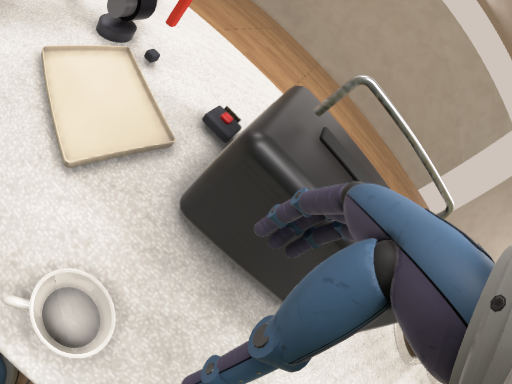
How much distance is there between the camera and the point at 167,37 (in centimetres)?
67.7

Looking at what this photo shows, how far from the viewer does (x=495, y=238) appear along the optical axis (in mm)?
2982

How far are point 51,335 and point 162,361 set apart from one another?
15.4 cm

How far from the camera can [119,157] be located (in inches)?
16.04

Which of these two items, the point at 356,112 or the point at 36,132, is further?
the point at 356,112

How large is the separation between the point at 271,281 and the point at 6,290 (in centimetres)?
40.4

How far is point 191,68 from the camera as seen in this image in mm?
674

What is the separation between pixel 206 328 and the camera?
36.5 centimetres

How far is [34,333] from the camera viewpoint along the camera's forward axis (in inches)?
8.06

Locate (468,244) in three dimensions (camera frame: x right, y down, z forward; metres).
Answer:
(0.065, 0.016, 0.061)

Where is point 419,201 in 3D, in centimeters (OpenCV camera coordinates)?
(411.8, 23.9, 577.6)

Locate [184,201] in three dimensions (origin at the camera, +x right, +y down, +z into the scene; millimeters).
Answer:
(-113, 15, 405)

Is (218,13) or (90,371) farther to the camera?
(218,13)

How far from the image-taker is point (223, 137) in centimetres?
57.5

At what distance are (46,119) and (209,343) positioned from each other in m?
0.45

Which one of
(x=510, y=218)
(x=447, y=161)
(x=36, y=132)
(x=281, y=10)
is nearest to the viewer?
(x=36, y=132)

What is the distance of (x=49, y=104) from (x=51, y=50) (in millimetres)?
166

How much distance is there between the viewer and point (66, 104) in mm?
368

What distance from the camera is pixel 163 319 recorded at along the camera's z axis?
330 millimetres

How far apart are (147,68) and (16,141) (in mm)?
367

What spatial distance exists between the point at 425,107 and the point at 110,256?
664.6 cm

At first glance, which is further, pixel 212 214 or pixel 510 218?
pixel 510 218

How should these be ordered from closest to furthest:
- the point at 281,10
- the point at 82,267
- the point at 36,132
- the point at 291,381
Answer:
the point at 82,267 < the point at 36,132 < the point at 291,381 < the point at 281,10
